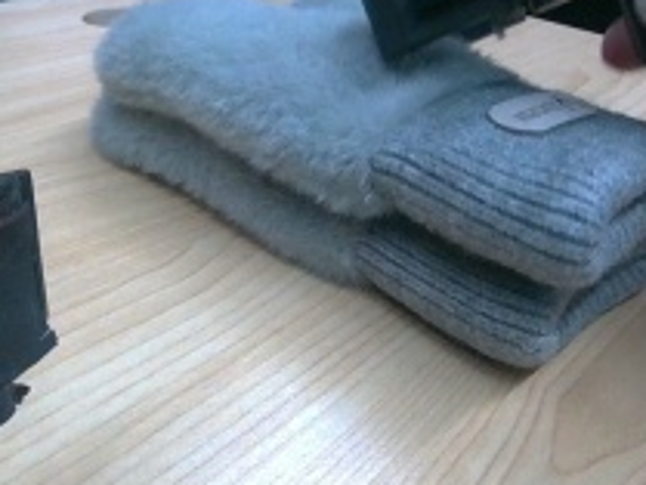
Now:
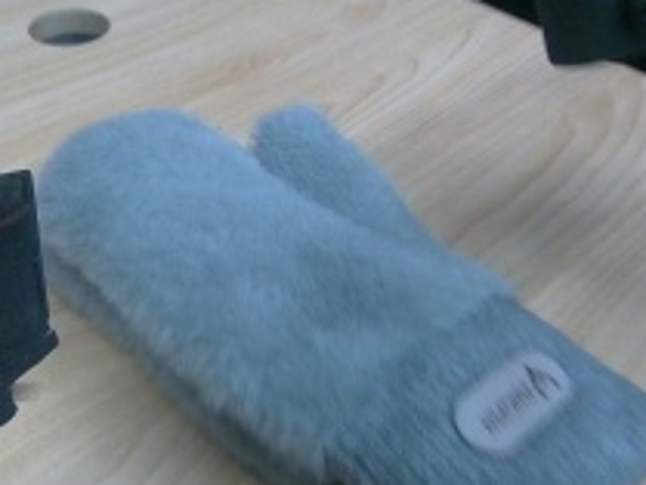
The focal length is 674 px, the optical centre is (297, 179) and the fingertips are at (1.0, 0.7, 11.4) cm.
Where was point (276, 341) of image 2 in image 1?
[323, 97]
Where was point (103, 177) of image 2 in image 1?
[162, 20]
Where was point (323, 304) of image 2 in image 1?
[364, 71]
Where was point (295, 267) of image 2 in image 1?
[339, 44]
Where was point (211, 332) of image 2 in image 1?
[263, 92]
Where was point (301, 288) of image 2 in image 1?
[344, 59]
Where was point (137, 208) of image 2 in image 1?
[189, 27]
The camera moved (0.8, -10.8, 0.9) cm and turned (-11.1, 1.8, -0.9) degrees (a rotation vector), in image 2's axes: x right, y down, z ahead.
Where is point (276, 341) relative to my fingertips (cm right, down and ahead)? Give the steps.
Match in image 1: (323, 97)
Lens distortion: small
With the camera's turn undone = (323, 97) rotated by (11.1, -1.8, 0.9) degrees = (305, -40)
Parallax in y = -40 − 341 = -381 px
Pixels from centre = -40 − 179 = -219 px
Depth = (focal length × move down − pixels from centre × move ahead) / parallax = (674 × (-10.8) − (-219) × 0.9) / (-381) = (-7279.2 − (-197.1)) / (-381) = -7082.1 / (-381) = 18.6 cm
Right of the camera = (x − centre x) × depth / focal length = (276 − 297) × 18.6 / 674 = -0.6 cm
Down from the camera = (y − centre y) × depth / focal length = (341 − 179) × 18.6 / 674 = 4.5 cm
From the fingertips = (right, down, depth) − fingertips = (-0.6, 4.5, 18.6) − (1.0, 0.7, 11.4) = (-1.6, 3.8, 7.2) cm
Would the fingertips close on that exact spot? no
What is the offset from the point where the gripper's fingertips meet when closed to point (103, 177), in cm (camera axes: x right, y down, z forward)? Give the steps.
Match in image 1: (162, 20)
Lens distortion: small
With the camera's turn undone = (162, 20) rotated by (11.1, -1.8, 0.9) degrees = (133, -131)
Parallax in y = -131 − 177 = -308 px
Pixels from centre = -131 − 179 = -310 px
Depth = (focal length × move down − pixels from centre × move ahead) / parallax = (674 × (-10.8) − (-310) × 0.9) / (-308) = (-7279.2 − (-279)) / (-308) = -7000.2 / (-308) = 22.7 cm
Right of the camera = (x − centre x) × depth / focal length = (103 − 297) × 22.7 / 674 = -6.5 cm
Down from the camera = (y − centre y) × depth / focal length = (177 − 179) × 22.7 / 674 = -0.1 cm
From the fingertips = (right, down, depth) − fingertips = (-6.5, -0.1, 22.7) − (1.0, 0.7, 11.4) = (-7.5, -0.8, 11.3) cm
Would the fingertips close on that exact spot? no
